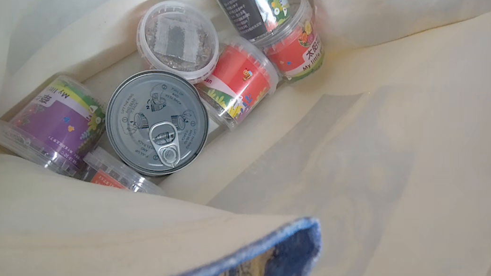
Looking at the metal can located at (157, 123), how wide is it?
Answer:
7.2 cm
